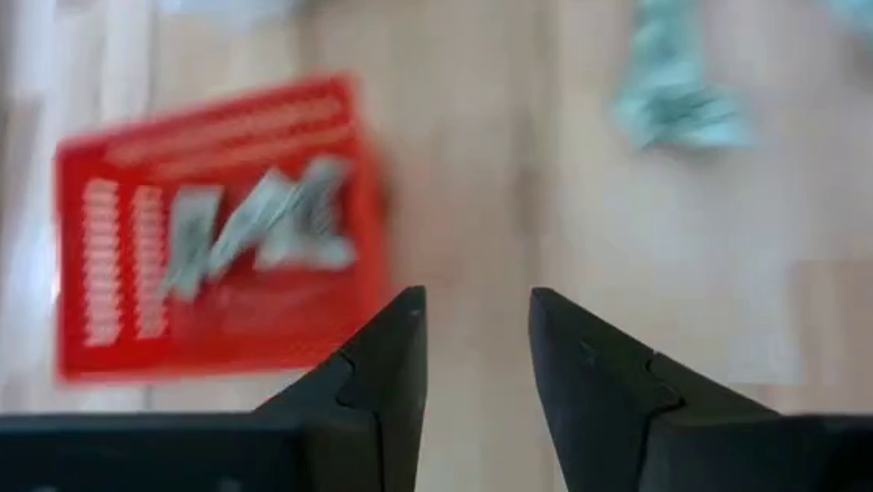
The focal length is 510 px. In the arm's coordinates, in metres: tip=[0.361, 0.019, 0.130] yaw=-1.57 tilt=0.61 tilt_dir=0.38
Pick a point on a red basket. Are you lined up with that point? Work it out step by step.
Red basket: at (268, 319)
Spot straight below the gripper: (526, 320)
Error right in the picture ≈ -0.126 m
Error up in the picture ≈ 0.000 m
Picture right, in the arm's axes = (cos(yaw), sin(yaw)) = (cos(-1.57), sin(-1.57)) = (0.001, -1.000)
Picture up, in the arm's axes = (-sin(yaw), cos(yaw)) = (1.000, 0.001)
Move = error right × picture right + error up × picture up = -0.126 × (0.001, -1.000) + 0.000 × (1.000, 0.001) = (0.000, 0.126) m
Goal = tip + move = (0.361, 0.019) + (0.000, 0.126) = (0.361, 0.145) m
Distance to move = √(0.000² + 0.126²) = 0.126 m
Lined up (within 0.02 m)? 0.126 ≥ 0.02, so no
